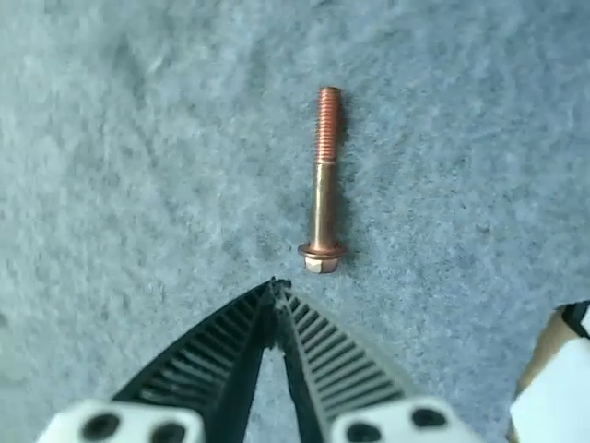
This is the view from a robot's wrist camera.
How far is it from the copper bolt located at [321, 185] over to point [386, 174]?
2.7 cm.
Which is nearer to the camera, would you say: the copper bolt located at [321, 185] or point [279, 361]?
The copper bolt located at [321, 185].
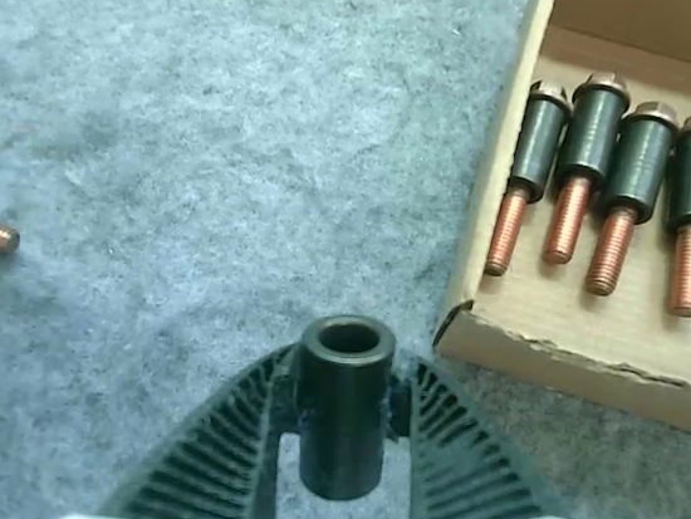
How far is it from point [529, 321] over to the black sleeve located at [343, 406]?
9.5 cm.
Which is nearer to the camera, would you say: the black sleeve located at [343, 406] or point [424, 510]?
Point [424, 510].
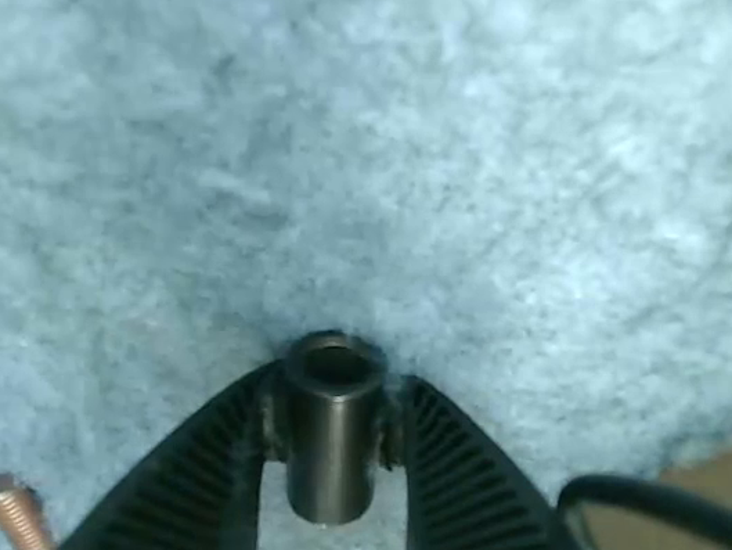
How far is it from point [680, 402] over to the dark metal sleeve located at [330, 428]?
6.3 cm.
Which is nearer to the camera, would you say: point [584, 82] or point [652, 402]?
Point [584, 82].
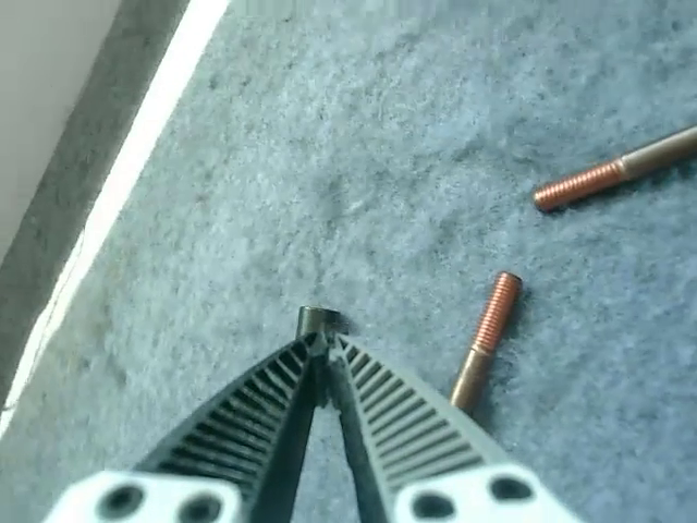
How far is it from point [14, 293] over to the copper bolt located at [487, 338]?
40.2 cm.
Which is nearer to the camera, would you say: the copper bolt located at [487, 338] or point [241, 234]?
The copper bolt located at [487, 338].
